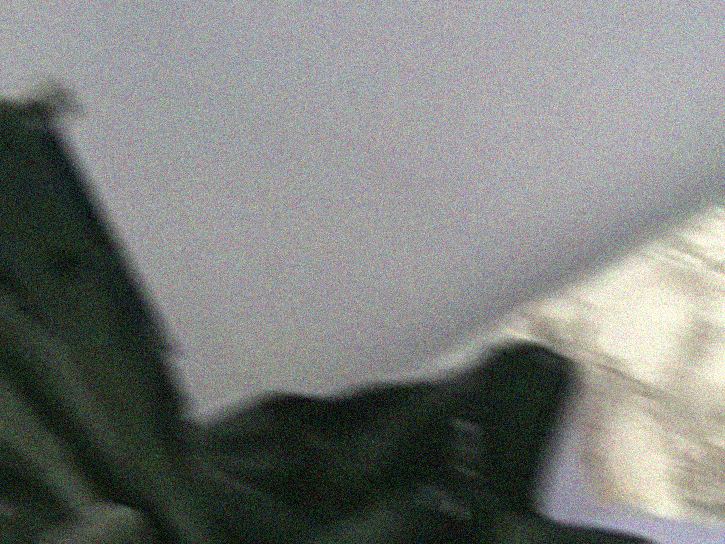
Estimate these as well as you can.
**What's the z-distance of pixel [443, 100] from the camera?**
827 millimetres

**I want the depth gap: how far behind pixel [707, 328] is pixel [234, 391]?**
147 millimetres

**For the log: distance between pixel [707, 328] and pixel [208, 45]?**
422 millimetres

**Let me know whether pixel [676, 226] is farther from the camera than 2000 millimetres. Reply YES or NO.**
NO

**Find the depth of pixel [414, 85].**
814 millimetres

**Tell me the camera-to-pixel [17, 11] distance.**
730 millimetres

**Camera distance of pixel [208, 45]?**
768 millimetres

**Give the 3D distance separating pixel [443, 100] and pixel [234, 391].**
308 millimetres

